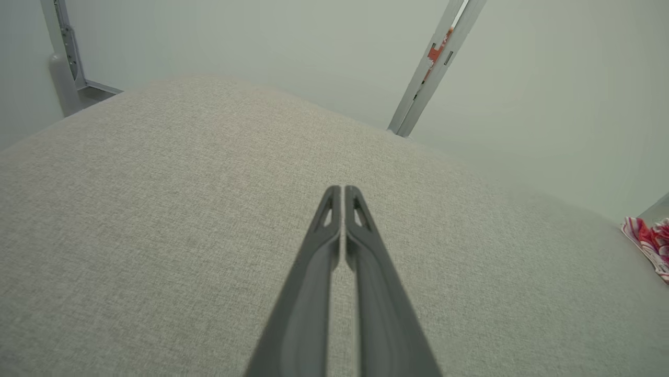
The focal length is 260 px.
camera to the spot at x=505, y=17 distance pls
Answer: 58.8 cm
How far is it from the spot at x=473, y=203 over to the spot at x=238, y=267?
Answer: 30.8 cm
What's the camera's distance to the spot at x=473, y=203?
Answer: 34.7 cm
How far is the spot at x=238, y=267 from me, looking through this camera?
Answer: 18.8 cm
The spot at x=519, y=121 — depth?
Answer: 72.9 cm
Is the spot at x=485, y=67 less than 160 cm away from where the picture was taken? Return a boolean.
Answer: true
